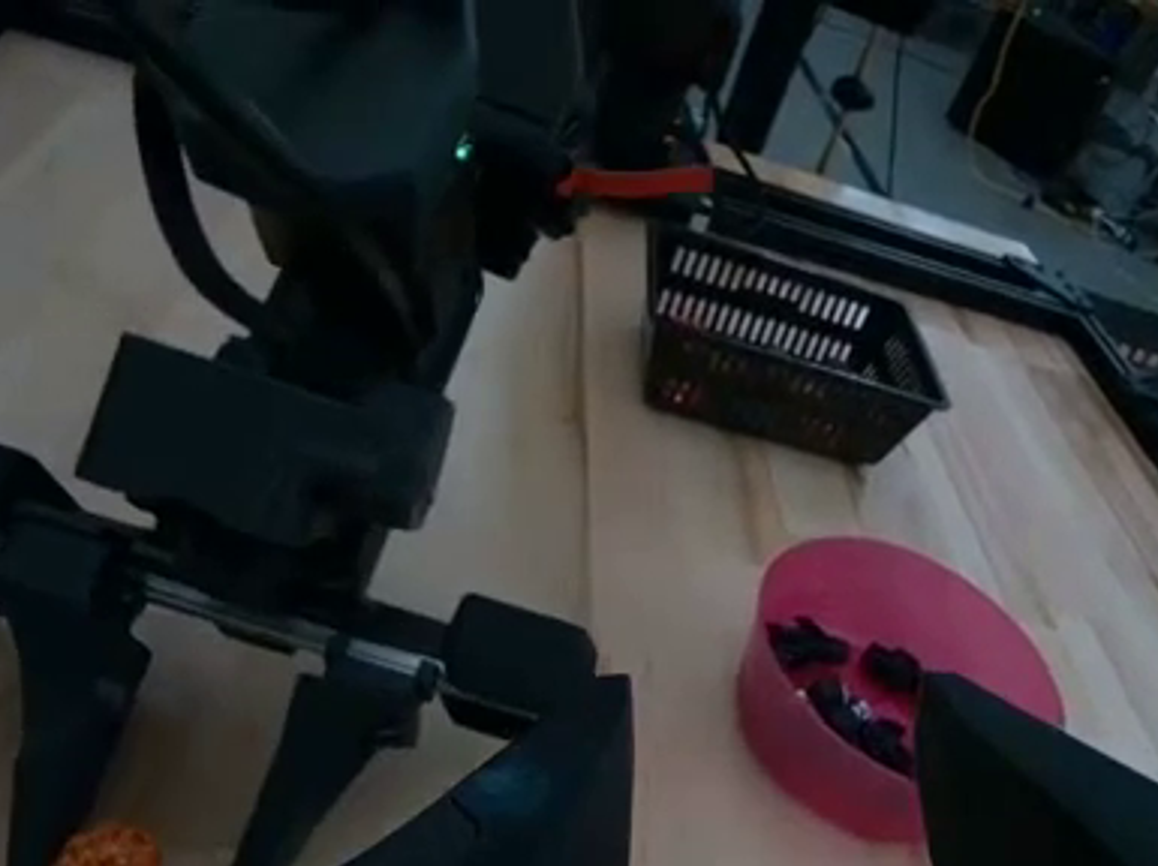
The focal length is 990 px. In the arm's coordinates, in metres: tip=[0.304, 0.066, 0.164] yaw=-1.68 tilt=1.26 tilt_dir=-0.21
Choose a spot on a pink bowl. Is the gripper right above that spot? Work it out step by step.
Pink bowl: pixel (870, 587)
Spot straight below the gripper: below the picture
Error right in the picture ≈ 0.120 m
Error up in the picture ≈ 0.223 m
Picture right, in the arm's axes = (cos(yaw), sin(yaw)) = (cos(-1.68), sin(-1.68)) = (-0.109, -0.994)
Picture up, in the arm's axes = (-sin(yaw), cos(yaw)) = (0.994, -0.109)
Move = error right × picture right + error up × picture up = 0.120 × (-0.109, -0.994) + 0.223 × (0.994, -0.109) = (0.209, -0.144) m
Goal = tip + move = (0.304, 0.066) + (0.209, -0.144) = (0.513, -0.078) m
Distance to move = √(0.209² + (-0.144)²) = 0.254 m
Lined up (within 0.02 m)? 0.254 ≥ 0.02, so no
